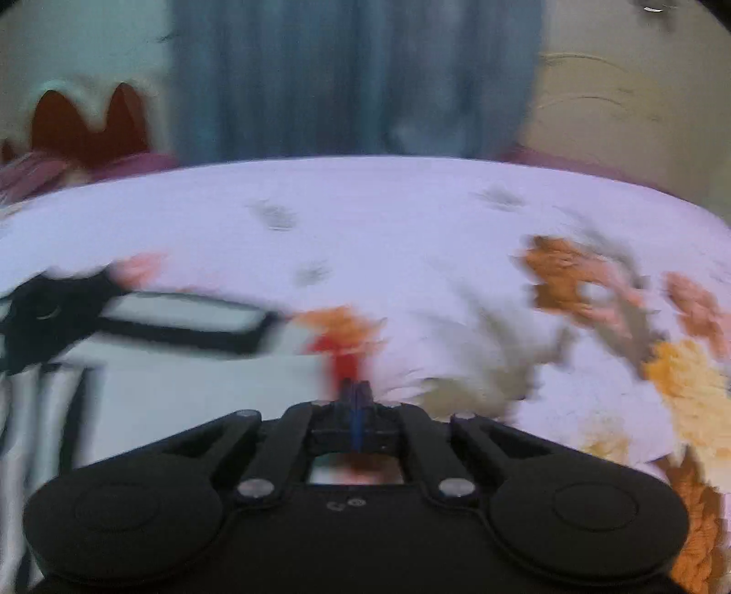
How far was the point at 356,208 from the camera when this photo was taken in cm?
29.1

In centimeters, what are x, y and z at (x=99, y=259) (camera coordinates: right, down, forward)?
(-23.7, -4.7, 23.6)

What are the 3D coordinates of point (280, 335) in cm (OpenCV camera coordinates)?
(-4.4, 1.3, 18.0)

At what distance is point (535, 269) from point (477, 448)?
0.207 m

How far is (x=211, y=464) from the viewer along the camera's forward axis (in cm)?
6.1

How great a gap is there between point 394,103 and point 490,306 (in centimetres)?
121.1

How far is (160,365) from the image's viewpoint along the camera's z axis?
6.33 inches

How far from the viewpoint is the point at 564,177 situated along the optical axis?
0.386 meters

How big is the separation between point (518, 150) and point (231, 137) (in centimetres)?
121.9

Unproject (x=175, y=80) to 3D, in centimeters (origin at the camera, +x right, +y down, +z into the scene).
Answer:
(-77.5, -96.1, 100.6)

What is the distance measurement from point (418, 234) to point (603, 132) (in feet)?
5.412

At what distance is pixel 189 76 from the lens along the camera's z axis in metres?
1.002

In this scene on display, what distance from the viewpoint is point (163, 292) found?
0.664 ft

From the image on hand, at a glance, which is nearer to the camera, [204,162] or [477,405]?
[477,405]

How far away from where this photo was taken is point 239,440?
0.074 meters

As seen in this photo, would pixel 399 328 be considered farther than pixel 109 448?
Yes

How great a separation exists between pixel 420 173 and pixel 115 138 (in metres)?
1.617

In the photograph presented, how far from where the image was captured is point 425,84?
1.067 m

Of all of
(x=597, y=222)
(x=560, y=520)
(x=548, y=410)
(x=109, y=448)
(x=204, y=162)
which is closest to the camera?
(x=560, y=520)

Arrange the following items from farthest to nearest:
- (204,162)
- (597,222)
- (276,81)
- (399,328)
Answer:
(204,162) > (276,81) > (597,222) > (399,328)

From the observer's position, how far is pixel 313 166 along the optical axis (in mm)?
364

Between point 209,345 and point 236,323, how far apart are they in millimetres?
21

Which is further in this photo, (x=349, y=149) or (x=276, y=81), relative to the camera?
(x=349, y=149)
